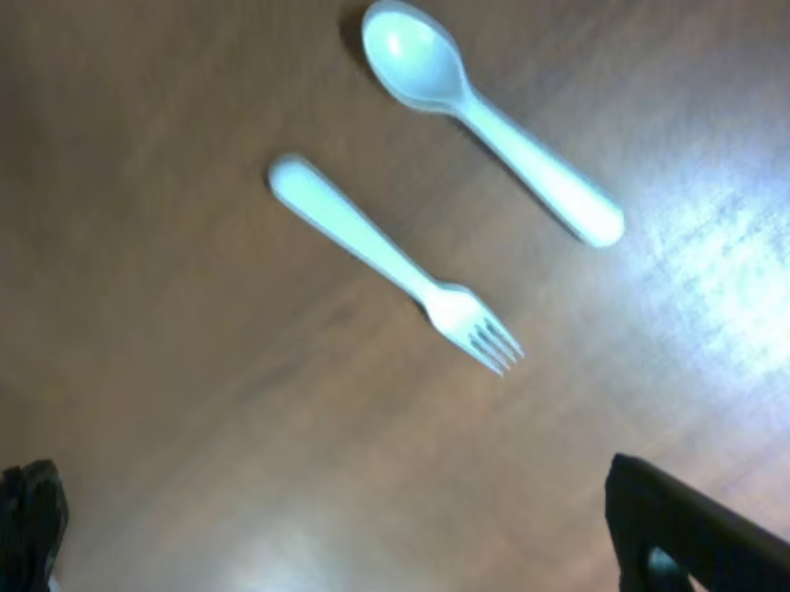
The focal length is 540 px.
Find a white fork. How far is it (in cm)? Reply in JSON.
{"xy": [463, 318], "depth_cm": 28.8}
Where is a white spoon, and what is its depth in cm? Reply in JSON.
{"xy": [412, 48], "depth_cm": 24.3}
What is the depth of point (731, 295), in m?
0.28
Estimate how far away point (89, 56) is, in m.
0.26
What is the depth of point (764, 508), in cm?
31.7
